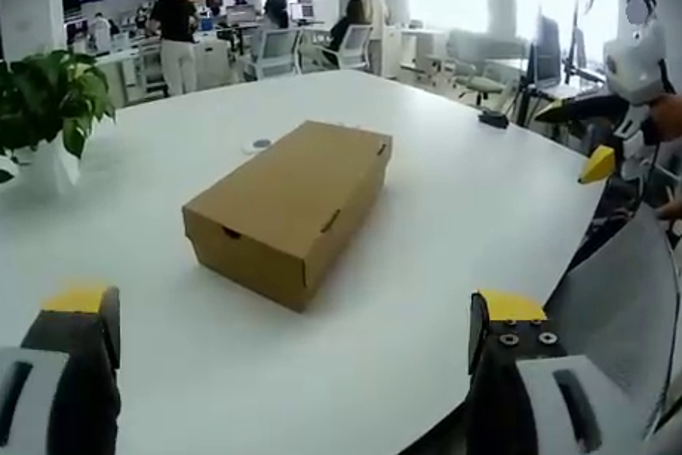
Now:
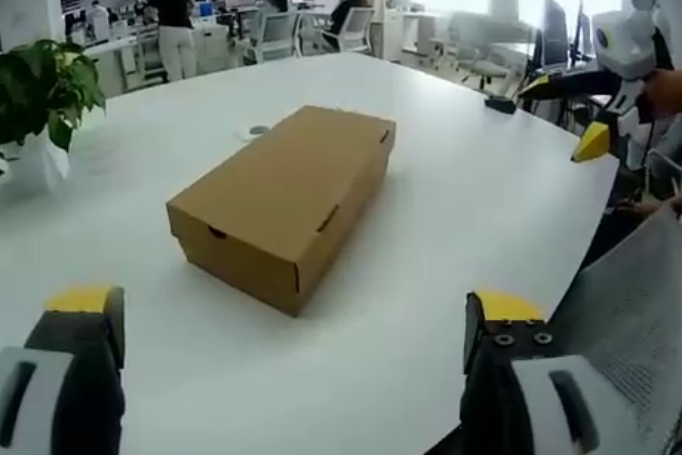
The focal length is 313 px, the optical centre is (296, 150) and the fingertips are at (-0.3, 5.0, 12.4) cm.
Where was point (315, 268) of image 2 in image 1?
[319, 267]
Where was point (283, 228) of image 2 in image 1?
[291, 229]
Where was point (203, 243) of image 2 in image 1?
[216, 245]
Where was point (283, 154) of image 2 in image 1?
[288, 165]
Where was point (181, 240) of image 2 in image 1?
[194, 242]
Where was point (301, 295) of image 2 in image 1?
[308, 290]
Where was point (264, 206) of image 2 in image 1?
[273, 210]
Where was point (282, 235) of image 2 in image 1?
[290, 234]
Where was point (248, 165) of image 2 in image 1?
[256, 174]
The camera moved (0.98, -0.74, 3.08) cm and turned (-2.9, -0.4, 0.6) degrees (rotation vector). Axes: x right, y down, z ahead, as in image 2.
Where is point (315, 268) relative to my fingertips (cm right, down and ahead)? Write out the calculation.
Same point in image 1: (319, 267)
Lens distortion: small
Without the rotation = (319, 267) rotated by (2.9, 0.4, -0.6) degrees = (322, 249)
Shift in y = 249 - 268 = -19 px
Pixels from centre = 249 - 150 = 99 px
Depth = (focal length * move down - pixels from centre * move ahead) / shift = (313 * (-0.74) - 99 * 3.08) / (-19) = (-231.62 - 304.92) / (-19) = -536.54 / (-19) = 28.2 cm
Right of the camera ≈ 1.7 cm
Down from the camera ≈ 11.3 cm
Offset = (right, down, depth) - fingertips = (1.7, 11.3, 28.2) - (-0.3, 5.0, 12.4) = (2.0, 6.3, 15.8) cm
Is that point where the fingertips would close? no
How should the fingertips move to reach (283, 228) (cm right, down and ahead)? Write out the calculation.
Same point in image 1: (291, 229)
Lens distortion: small
Without the rotation = (291, 229) rotated by (2.9, 0.4, -0.6) degrees = (294, 212)
Shift in y = 212 - 228 = -16 px
Pixels from centre = 212 - 150 = 62 px
Depth = (focal length * move down - pixels from centre * move ahead) / shift = (313 * (-0.74) - 62 * 3.08) / (-16) = (-231.62 - 190.96) / (-16) = -422.58 / (-16) = 26.4 cm
Right of the camera ≈ -1.1 cm
Down from the camera ≈ 6.8 cm
Offset = (right, down, depth) - fingertips = (-1.1, 6.8, 26.4) - (-0.3, 5.0, 12.4) = (-0.8, 1.8, 14.0) cm
Is that point where the fingertips would close? no
